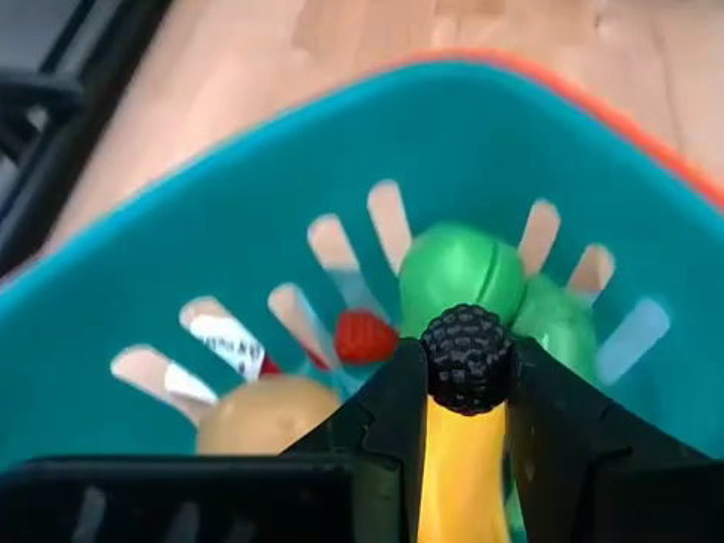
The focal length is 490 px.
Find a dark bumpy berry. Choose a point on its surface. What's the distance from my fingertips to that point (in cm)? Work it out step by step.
Where the fingertips would meet: pixel (467, 362), depth ≈ 11.0 cm
Dark bumpy berry: pixel (466, 340), depth ≈ 10.2 cm
Forward = object depth − fingertip depth = 10.2 − 11.0 = -0.8 cm
Right of the fingertips ≈ -0.1 cm
Down from the fingertips ≈ -0.6 cm
Straight-line distance = √(forward² + right² + down²) = √((-0.8)² + (-0.1)² + (-0.6)²) = 1.0 cm
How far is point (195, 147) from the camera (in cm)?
28.0
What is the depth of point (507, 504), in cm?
16.5
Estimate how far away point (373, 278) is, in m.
0.21
